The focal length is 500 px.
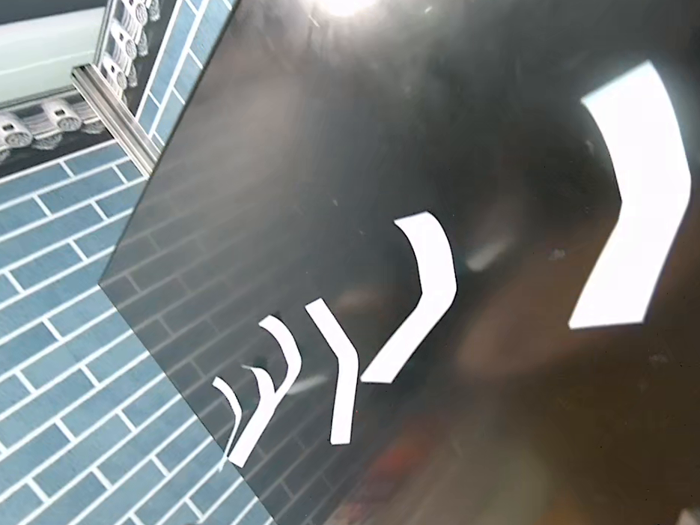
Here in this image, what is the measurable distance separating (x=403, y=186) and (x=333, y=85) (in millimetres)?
46

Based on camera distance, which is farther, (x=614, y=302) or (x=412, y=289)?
(x=412, y=289)

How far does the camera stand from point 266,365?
396 millimetres

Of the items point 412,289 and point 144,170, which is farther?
point 144,170

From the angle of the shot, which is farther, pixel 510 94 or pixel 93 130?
pixel 93 130

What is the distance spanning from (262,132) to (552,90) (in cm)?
15.2

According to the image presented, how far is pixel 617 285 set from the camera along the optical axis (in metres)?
0.151

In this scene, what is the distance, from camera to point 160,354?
0.538m

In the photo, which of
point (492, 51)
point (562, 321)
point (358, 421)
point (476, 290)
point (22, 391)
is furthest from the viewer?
point (22, 391)

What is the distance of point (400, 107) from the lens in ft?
0.603

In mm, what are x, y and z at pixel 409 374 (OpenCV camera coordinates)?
(34, 56, 272)

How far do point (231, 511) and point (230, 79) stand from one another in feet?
2.564

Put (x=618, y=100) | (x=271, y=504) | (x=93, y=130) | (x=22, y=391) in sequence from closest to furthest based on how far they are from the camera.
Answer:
(x=618, y=100), (x=271, y=504), (x=22, y=391), (x=93, y=130)

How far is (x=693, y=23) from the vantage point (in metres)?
0.102

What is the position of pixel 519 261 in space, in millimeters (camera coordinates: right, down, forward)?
(63, 0, 178)

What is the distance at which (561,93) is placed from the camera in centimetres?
13.4

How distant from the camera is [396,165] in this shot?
201 millimetres

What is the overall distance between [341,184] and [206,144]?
10.1 centimetres

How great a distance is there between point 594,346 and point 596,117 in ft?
0.262

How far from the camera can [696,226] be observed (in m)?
0.123

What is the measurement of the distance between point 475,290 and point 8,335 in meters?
0.800

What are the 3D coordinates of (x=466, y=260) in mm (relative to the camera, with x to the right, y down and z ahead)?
(48, -1, 197)

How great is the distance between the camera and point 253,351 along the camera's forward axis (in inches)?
15.72
